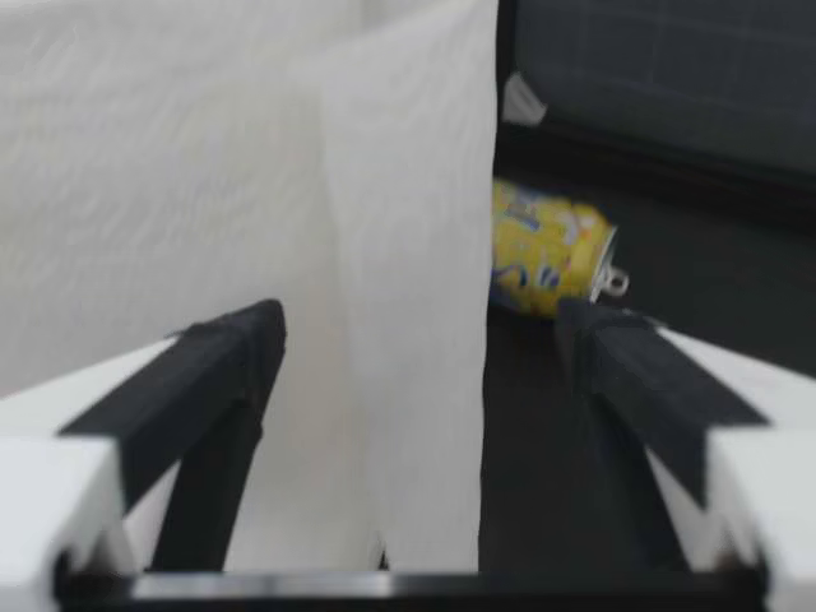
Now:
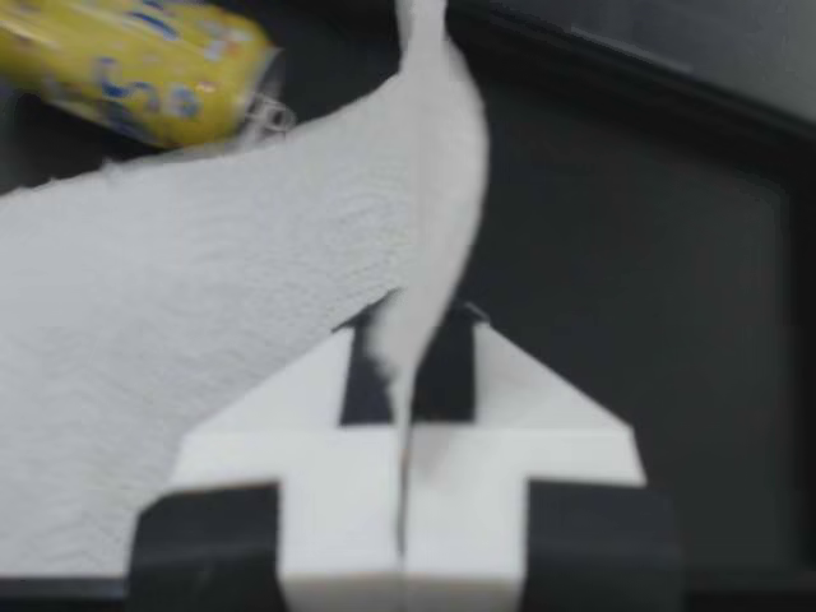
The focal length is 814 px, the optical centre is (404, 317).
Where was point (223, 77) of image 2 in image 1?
[577, 255]
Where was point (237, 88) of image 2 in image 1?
[590, 263]
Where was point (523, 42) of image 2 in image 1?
out of view
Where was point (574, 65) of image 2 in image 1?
out of view
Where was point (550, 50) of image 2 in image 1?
out of view
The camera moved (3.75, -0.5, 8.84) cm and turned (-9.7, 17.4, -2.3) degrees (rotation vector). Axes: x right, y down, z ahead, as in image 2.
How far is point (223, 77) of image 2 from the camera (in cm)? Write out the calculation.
Match in image 1: (577, 255)
Lens distortion: small
Corrected for the turn = (577, 255) rotated by (9.7, -17.4, 2.3) degrees = (333, 117)
Disparity in x = 333 - 223 = 110 px
Pixels from centre = 333 - 404 = -71 px
Depth = (focal length × move right - pixels from centre × move ahead) / disparity = (814 × 3.75 - (-71) × 8.84) / 110 = (3052.5 - (-627.64)) / 110 = 3680.14 / 110 = 33.5 cm
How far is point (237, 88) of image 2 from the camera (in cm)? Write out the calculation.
Match in image 1: (590, 263)
Lens distortion: small
Corrected for the turn = (590, 263) rotated by (9.7, -17.4, 2.3) degrees = (345, 126)
Disparity in x = 345 - 237 = 108 px
Pixels from centre = 345 - 404 = -59 px
Depth = (focal length × move right - pixels from centre × move ahead) / disparity = (814 × 3.75 - (-59) × 8.84) / 108 = (3052.5 - (-521.56)) / 108 = 3574.06 / 108 = 33.1 cm
